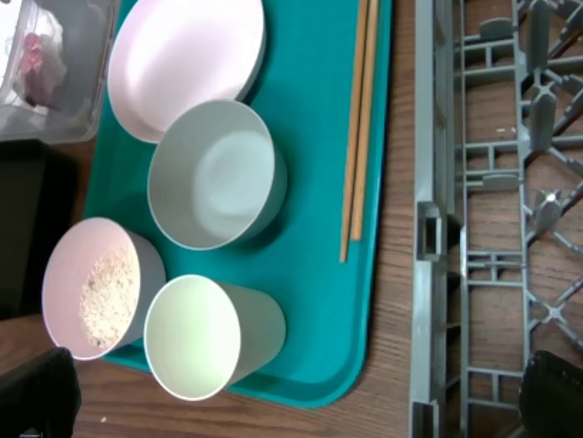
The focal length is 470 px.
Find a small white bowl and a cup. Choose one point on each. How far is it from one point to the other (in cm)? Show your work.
Small white bowl: at (217, 169), depth ≈ 41.1 cm
Cup: at (213, 339), depth ≈ 30.8 cm
Gap in the image plane ≈ 12.1 cm
Depth gap = 41.1 - 30.8 = 10.3 cm
Distance = √(gap in the image plane² + depth gap²) = √(12.1² + 10.3²) = 15.9 cm
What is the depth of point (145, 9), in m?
0.483
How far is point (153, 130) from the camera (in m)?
0.447
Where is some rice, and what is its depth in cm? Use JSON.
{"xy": [109, 297], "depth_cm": 43.2}
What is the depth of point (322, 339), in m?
0.345
